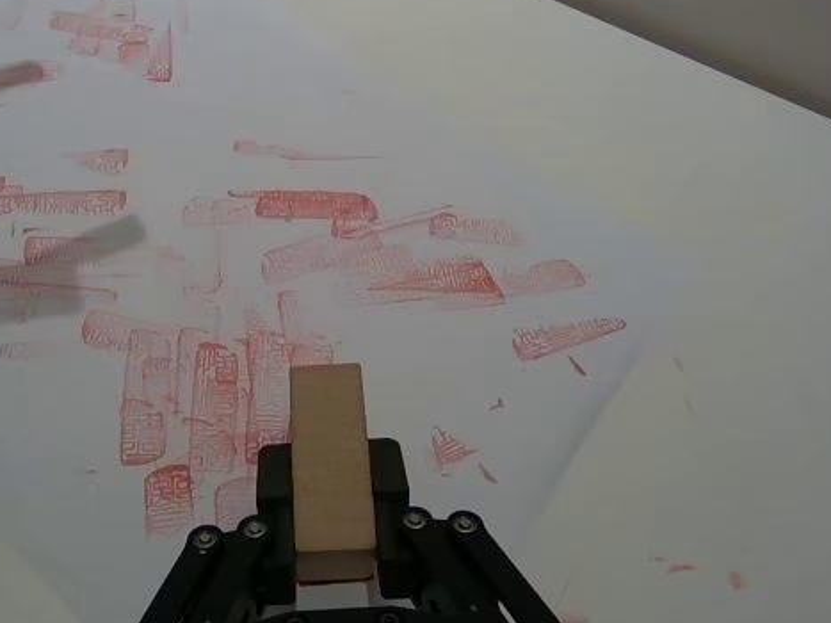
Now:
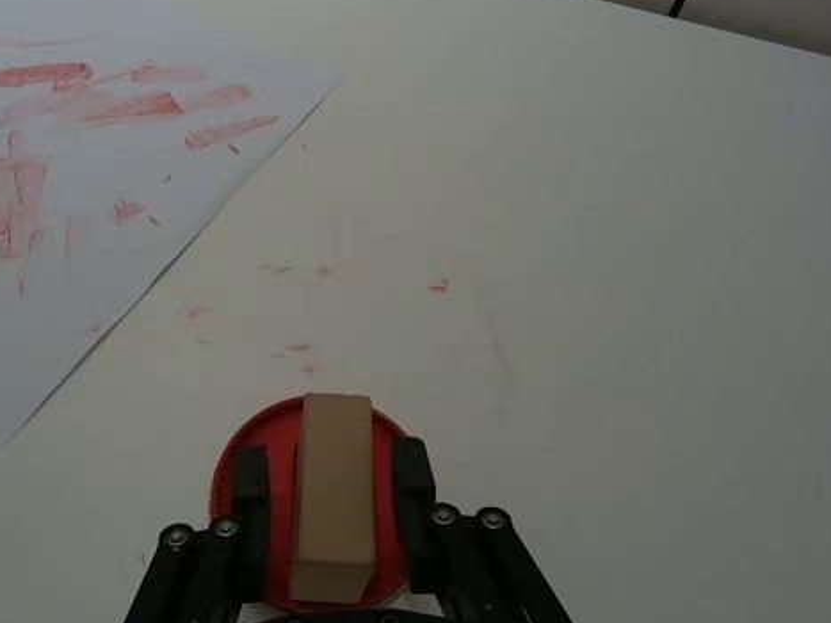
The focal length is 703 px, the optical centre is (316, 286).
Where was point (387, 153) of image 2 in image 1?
[767, 399]
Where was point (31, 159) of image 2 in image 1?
[311, 340]
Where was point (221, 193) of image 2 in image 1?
[564, 432]
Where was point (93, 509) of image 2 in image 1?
out of view
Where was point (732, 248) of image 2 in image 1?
out of view
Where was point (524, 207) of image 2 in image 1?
out of view
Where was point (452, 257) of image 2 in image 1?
out of view
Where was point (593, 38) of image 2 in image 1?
out of view
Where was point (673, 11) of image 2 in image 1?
out of view
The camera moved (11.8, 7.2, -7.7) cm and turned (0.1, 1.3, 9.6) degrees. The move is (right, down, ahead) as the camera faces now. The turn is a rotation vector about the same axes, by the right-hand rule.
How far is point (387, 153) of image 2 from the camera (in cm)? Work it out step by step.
In image 1: (767, 399)
Lens distortion: small
Without the rotation = (767, 399) rotated by (-0.1, -1.3, -9.6) degrees = (757, 324)
Parallax in x = 757 - 387 = 370 px
Pixels from centre = 757 - 316 = 441 px
Depth = (focal length * move right - pixels from centre * move ahead) / parallax = (703 * 11.8 - 441 * (-7.7)) / 370 = (8295.4 - (-3395.7)) / 370 = 11691.1 / 370 = 31.6 cm
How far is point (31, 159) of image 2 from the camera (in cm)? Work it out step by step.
In image 1: (311, 340)
Lens distortion: small
Without the rotation = (311, 340) rotated by (-0.1, -1.3, -9.6) degrees = (304, 343)
Parallax in x = 304 - 31 = 273 px
Pixels from centre = 304 - 316 = -12 px
Depth = (focal length * move right - pixels from centre * move ahead) / parallax = (703 * 11.8 - (-12) * (-7.7)) / 273 = (8295.4 - 92.4) / 273 = 8203 / 273 = 30.0 cm
